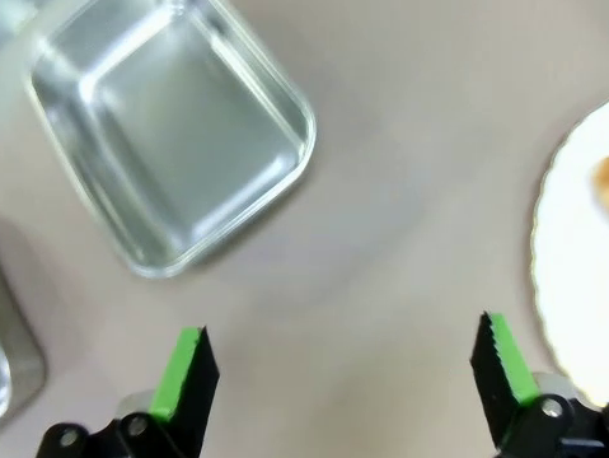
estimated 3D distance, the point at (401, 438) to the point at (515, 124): 21.6 centimetres
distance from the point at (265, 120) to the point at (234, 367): 15.7 centimetres
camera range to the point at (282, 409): 27.6 centimetres
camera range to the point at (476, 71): 28.2 centimetres
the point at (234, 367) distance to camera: 28.1 centimetres
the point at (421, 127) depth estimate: 28.3 centimetres
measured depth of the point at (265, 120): 28.7 centimetres
